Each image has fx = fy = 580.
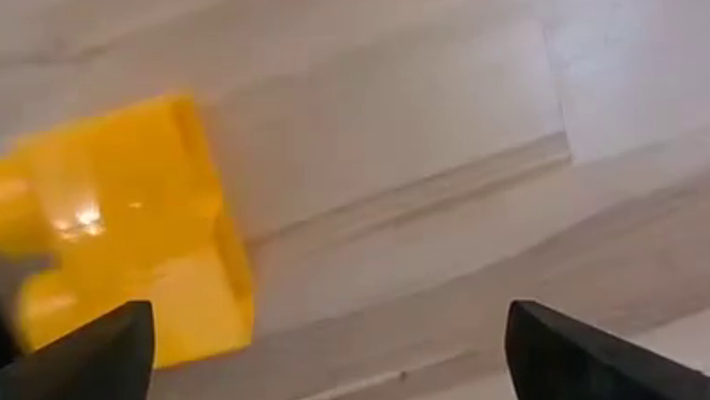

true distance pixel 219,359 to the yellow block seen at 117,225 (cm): 6.9
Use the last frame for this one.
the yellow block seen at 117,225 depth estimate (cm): 12.6
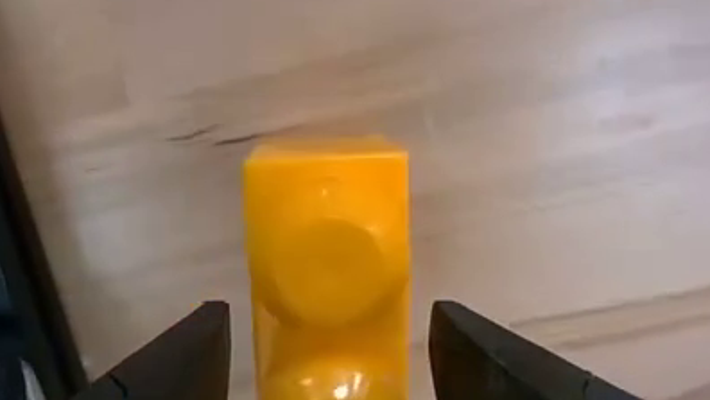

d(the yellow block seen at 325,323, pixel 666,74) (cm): 10.7
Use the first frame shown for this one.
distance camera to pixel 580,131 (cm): 17.0
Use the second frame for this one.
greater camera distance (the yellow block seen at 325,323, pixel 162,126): pixel 162,126
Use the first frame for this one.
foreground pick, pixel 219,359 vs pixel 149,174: pixel 149,174
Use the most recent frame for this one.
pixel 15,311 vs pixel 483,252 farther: pixel 483,252
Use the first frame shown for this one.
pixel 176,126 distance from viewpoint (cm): 12.6
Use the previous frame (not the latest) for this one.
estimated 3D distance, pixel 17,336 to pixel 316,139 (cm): 10.9
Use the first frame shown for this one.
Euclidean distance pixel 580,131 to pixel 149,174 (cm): 11.7
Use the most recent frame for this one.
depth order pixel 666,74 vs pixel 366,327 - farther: pixel 666,74
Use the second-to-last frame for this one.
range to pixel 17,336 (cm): 16.5
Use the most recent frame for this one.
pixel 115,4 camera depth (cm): 13.8
